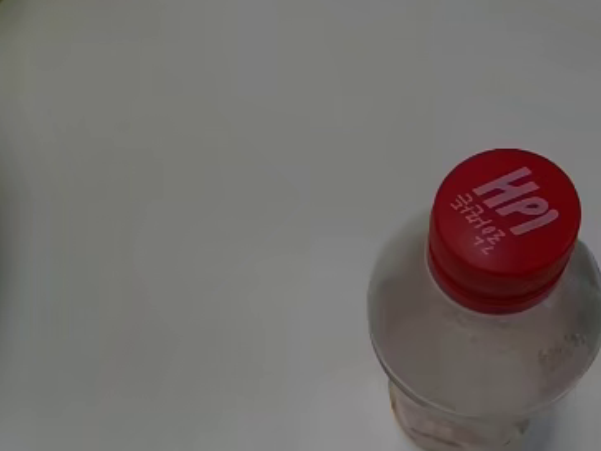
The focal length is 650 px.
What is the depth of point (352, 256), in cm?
36.1
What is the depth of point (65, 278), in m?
0.398
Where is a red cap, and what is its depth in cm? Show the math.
Location: (494, 232)
Opposite edges: (475, 310), (527, 153)
Span in the image = √((527 − 475)² + (310 − 153)²) = 165 px
Physical span ≈ 3.6 cm
Depth = focal length × physical span ÷ span in the image = 650 × 3.6 ÷ 165 = 14.2 cm
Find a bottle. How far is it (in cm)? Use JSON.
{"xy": [473, 319], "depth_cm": 15.7}
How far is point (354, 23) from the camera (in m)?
0.404
